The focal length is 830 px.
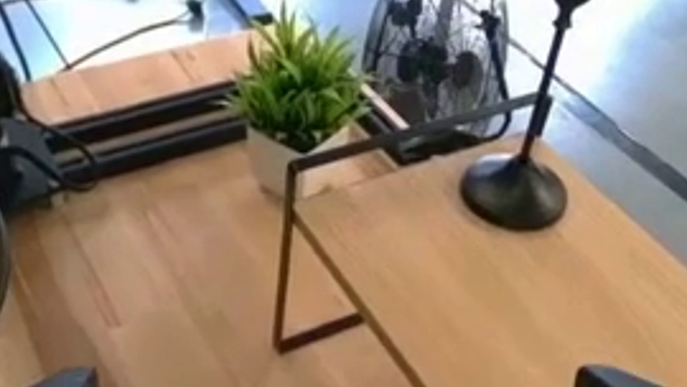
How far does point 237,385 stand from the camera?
594 millimetres

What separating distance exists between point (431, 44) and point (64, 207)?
4.254ft

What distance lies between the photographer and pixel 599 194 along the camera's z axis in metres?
0.567

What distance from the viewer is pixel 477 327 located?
0.468m

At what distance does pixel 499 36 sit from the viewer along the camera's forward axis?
2.129m

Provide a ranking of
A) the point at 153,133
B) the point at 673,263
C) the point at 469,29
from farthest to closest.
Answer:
the point at 469,29 → the point at 153,133 → the point at 673,263

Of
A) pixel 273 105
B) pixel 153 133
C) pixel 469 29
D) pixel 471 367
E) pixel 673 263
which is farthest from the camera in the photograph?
pixel 469 29

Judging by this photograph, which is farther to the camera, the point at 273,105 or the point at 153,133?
the point at 153,133

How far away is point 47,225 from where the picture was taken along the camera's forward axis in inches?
27.63

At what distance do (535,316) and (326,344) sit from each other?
7.96 inches

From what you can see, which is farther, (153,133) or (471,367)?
(153,133)

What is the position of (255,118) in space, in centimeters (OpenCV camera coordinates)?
(-7.5, -6.2, 69.5)

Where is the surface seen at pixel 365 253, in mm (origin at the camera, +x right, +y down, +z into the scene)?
(12, 37, 504)

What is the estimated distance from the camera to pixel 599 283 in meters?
0.504

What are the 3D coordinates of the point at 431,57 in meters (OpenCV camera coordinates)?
(0.192, -0.303, 1.905)

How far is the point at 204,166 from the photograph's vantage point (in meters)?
0.779

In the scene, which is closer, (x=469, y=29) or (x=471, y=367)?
(x=471, y=367)

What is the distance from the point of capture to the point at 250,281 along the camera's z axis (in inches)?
26.50

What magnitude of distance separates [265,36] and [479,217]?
10.63 inches

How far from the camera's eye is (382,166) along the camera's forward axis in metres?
0.795

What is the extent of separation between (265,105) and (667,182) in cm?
182.6

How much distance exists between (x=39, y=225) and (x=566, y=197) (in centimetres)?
43.6

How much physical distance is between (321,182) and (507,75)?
76.91 inches
